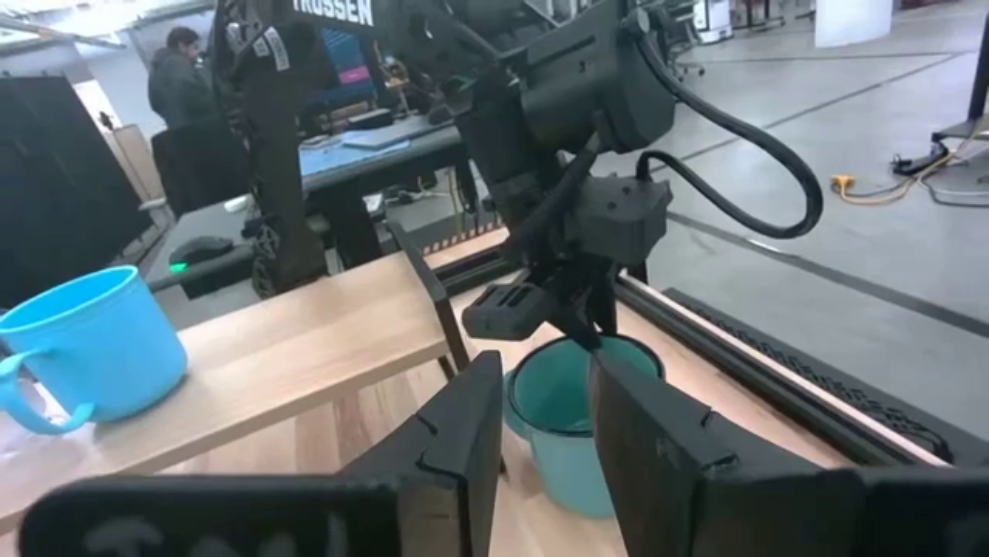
| the handle offset from fingertips | Left 294 mm, down 116 mm and forward 152 mm. |
| hand lateral shift for the blue mug | Left 277 mm. |
| gripper advance needed to reach the blue mug | 194 mm. |
